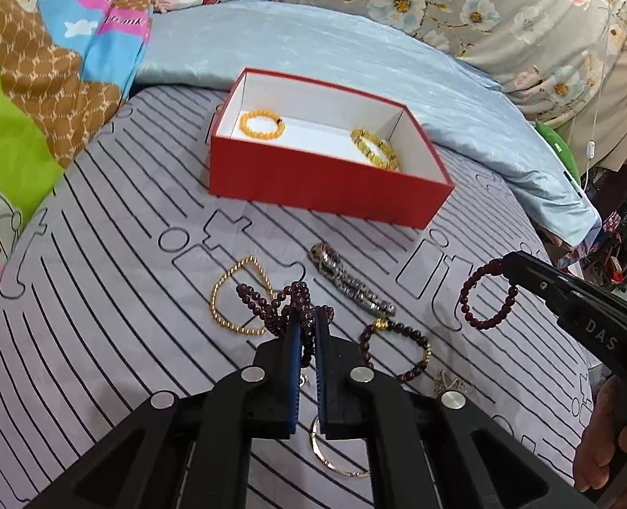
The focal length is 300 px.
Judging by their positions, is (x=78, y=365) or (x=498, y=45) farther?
(x=498, y=45)

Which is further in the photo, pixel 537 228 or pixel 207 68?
pixel 537 228

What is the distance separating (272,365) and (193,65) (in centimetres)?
44.1

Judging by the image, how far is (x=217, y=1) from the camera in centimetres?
72.7

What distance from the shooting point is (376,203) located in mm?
275

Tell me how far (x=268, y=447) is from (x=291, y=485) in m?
0.030

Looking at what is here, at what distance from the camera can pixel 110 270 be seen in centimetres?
18.8

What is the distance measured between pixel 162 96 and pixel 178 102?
36 mm

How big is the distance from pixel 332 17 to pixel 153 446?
1.174 metres

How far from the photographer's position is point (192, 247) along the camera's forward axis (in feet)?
0.731

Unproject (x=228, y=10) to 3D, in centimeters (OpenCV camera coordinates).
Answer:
(-25.4, -73.4, 63.5)

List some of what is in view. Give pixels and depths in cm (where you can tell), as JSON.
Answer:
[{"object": "yellow bracelet", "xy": [262, 124]}, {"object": "red box", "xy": [322, 188], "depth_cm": 25.7}, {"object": "watch", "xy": [350, 279], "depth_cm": 24.4}, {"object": "garnet bracelet", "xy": [396, 344]}, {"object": "purple bead strand", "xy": [293, 296]}, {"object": "gold bead bracelet", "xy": [215, 290]}]

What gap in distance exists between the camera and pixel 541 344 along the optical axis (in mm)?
257

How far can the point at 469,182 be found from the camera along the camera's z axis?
40.8 centimetres

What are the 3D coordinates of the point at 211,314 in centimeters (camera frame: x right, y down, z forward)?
(-7.2, 4.3, 19.7)

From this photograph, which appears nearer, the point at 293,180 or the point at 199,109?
the point at 293,180

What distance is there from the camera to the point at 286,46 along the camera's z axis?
0.489 metres

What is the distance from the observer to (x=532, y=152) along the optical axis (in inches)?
24.36
